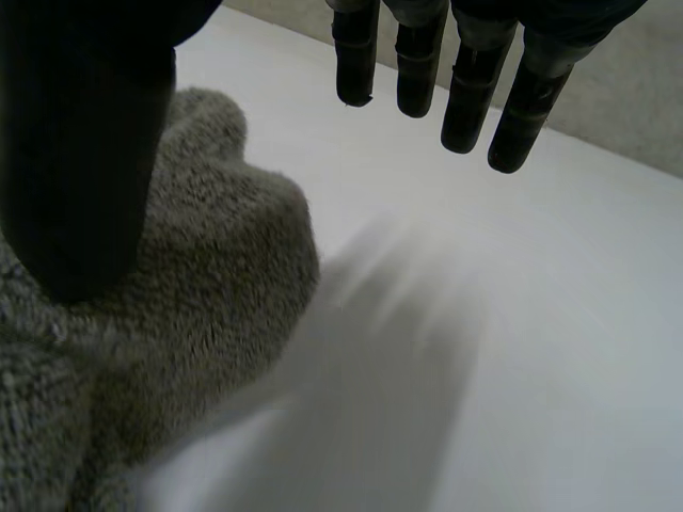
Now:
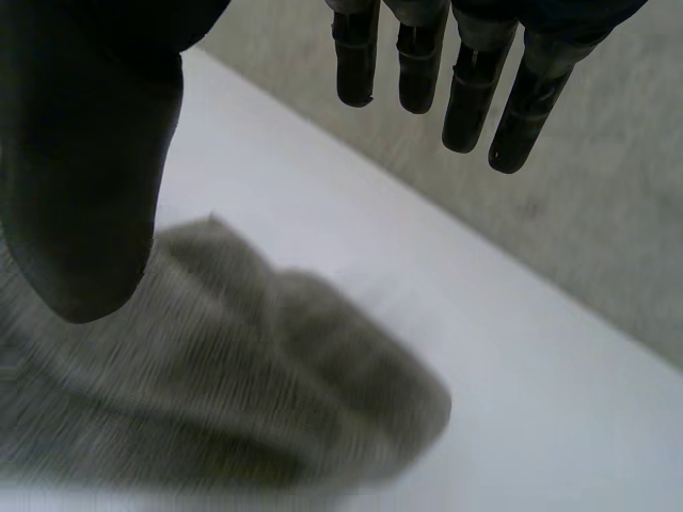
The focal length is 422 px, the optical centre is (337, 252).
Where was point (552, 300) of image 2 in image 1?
[562, 142]
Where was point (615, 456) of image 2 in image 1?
[624, 222]
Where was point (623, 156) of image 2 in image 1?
out of view
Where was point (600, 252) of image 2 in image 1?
[598, 91]
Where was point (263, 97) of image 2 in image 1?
[274, 28]
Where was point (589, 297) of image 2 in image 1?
[595, 135]
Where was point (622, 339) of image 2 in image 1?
[629, 163]
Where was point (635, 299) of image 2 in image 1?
[635, 125]
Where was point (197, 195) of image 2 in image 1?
[256, 93]
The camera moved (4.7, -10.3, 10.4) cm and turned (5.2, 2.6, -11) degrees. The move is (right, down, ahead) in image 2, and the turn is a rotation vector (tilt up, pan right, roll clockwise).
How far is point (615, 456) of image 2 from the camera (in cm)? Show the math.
Match in image 1: (624, 222)
Lens distortion: small
Without the rotation = (624, 222) rotated by (-5.2, -2.6, 11) degrees = (595, 313)
Parallax in y = 313 − 456 = -143 px
Pixels from centre = 313 − 252 = 61 px
Depth = (focal length × move down − pixels from centre × move ahead) / parallax = (422 × (-10.3) − 61 × 10.4) / (-143) = (-4346.6 − 634.4) / (-143) = -4981 / (-143) = 34.8 cm
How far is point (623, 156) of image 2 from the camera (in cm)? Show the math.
Match in image 1: out of view, so can't triangulate
Estimated depth ≈ 48.9 cm
